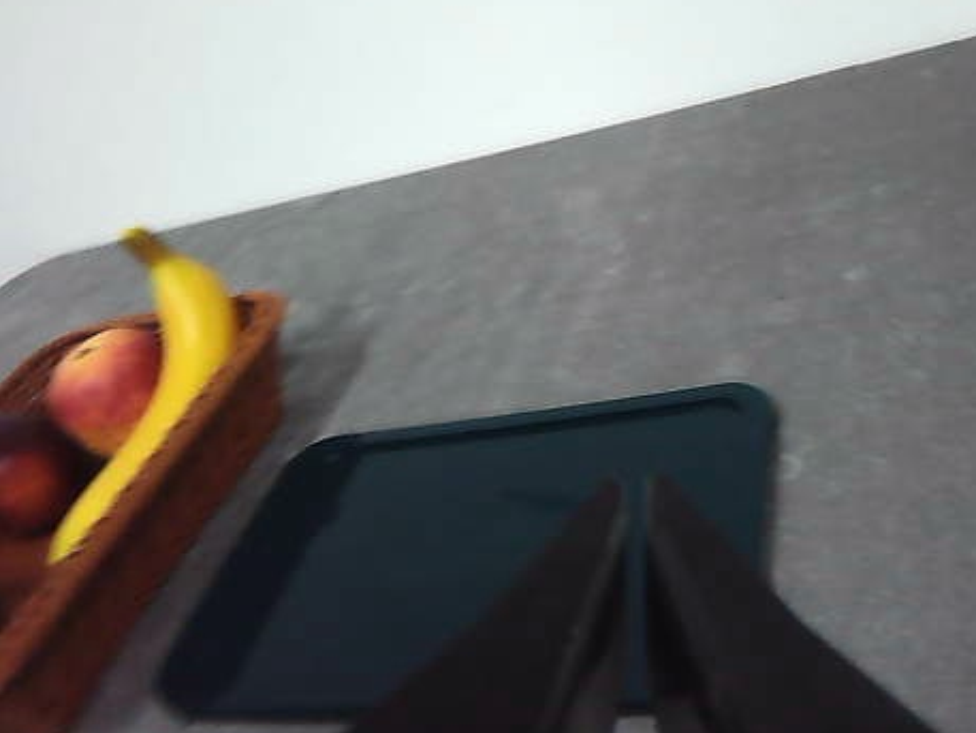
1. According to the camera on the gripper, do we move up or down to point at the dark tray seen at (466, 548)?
Down
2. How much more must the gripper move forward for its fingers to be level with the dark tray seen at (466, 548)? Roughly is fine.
26 cm
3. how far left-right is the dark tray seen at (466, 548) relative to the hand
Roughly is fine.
Left: 7 cm
